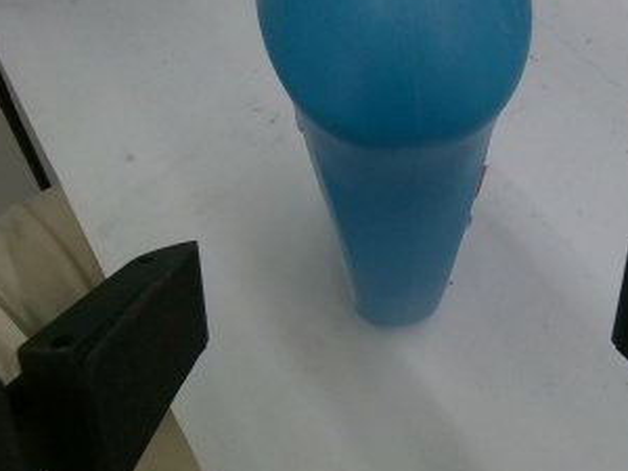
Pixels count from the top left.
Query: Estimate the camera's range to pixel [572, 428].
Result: 7.4 in
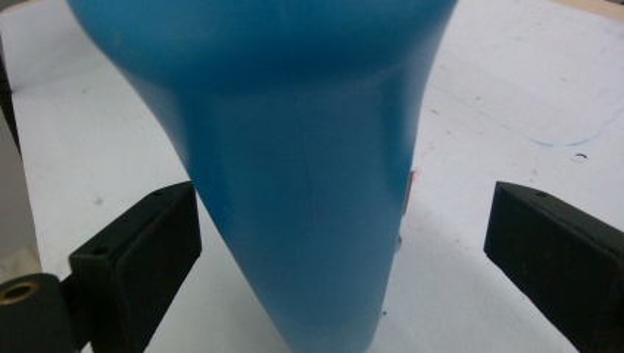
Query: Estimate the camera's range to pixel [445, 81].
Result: 9.8 in
